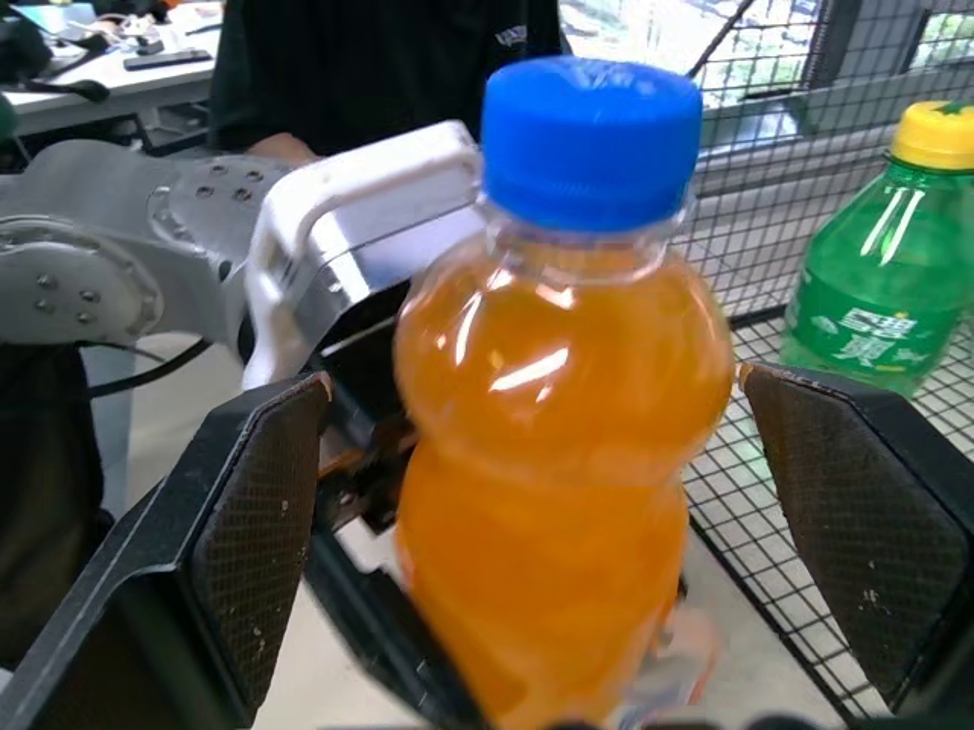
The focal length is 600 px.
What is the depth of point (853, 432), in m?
0.072
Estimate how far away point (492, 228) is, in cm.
8.4
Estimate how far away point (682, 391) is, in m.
0.090
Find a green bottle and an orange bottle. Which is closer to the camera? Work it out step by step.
Green bottle: pixel (880, 303), depth ≈ 21.9 cm
Orange bottle: pixel (566, 361), depth ≈ 8.4 cm
Comparison: 8.4 < 21.9
Closer: orange bottle
